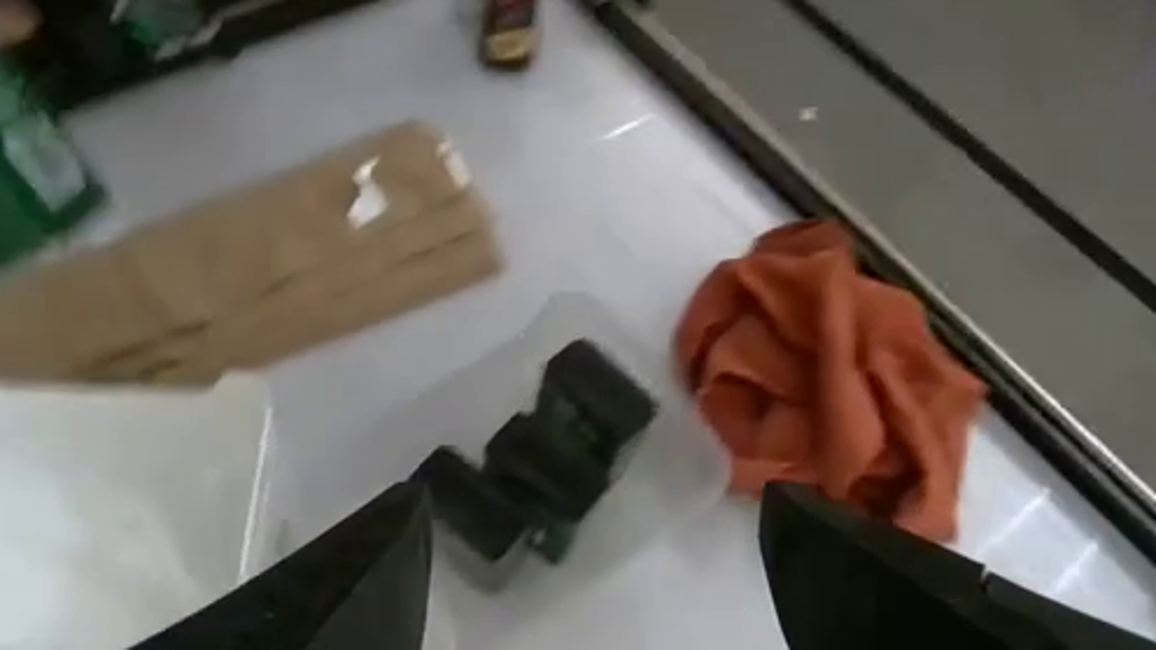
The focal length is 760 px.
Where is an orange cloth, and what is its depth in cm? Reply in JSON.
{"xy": [837, 399], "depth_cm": 41.5}
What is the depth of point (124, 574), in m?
0.404
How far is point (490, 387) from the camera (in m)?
0.475
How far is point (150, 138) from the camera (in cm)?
54.9
